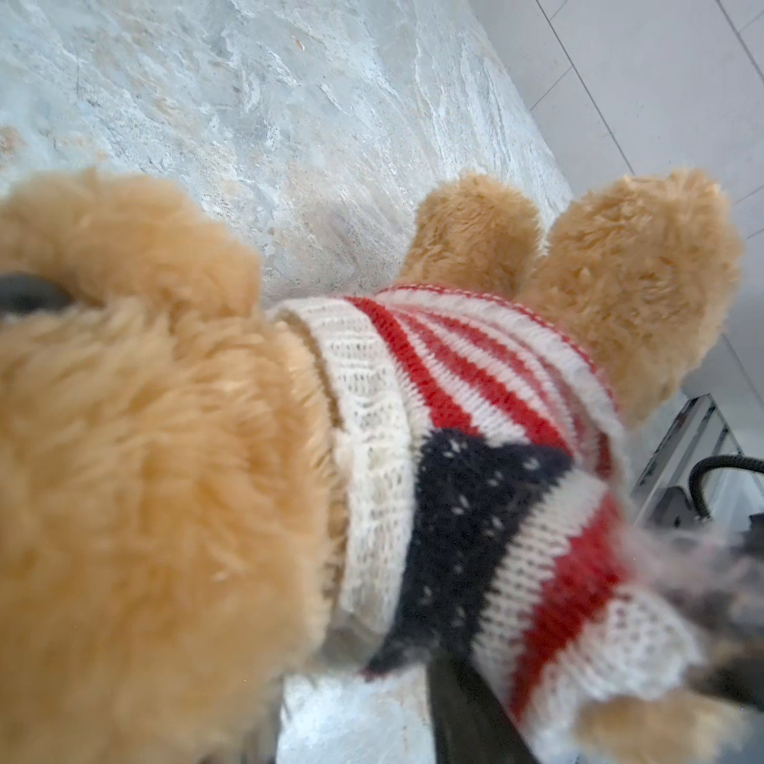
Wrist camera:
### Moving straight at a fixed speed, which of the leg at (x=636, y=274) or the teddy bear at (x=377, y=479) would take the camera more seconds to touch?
the leg

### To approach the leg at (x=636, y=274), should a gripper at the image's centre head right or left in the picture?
right

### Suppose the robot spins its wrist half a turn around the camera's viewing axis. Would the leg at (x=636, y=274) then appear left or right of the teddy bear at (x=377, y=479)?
left

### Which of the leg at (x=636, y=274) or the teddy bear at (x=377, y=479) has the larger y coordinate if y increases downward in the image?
the teddy bear

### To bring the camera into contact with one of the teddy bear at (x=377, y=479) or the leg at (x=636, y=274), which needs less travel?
the teddy bear

